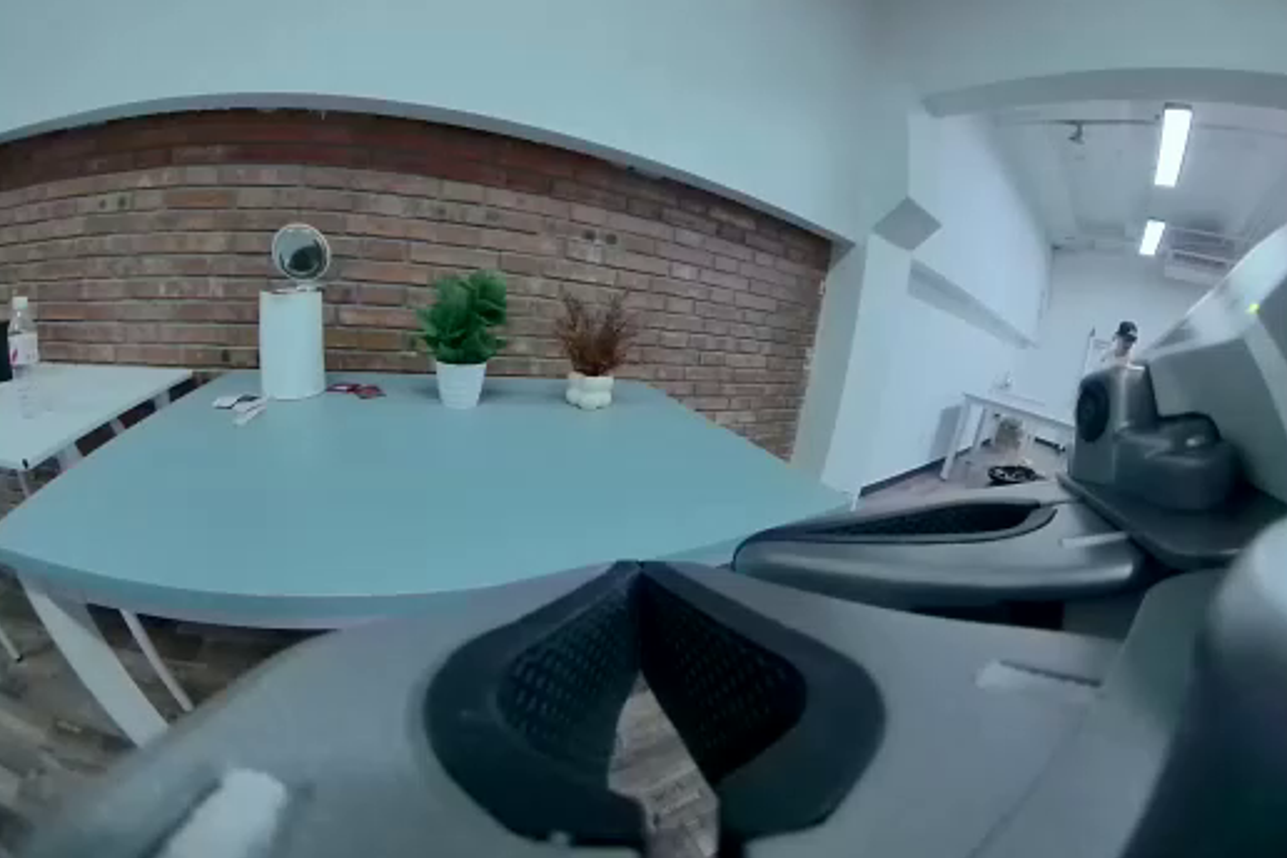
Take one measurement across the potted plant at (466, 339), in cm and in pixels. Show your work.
Real span ≈ 16.4 cm
Edges: (417, 339), (502, 339)
Span in the image = 502 − 417 = 85 px
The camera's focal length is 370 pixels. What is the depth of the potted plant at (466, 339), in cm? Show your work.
Depth = focal length × real span ÷ span in the image = 370 × 16.4 ÷ 85 = 71.4 cm
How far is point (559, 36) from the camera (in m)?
0.735
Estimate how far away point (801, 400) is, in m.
1.639
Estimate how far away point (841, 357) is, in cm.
147.0
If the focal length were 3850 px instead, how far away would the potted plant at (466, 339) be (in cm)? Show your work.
Depth = focal length × real span ÷ span in the image = 3850 × 16.4 ÷ 85 = 742.8 cm
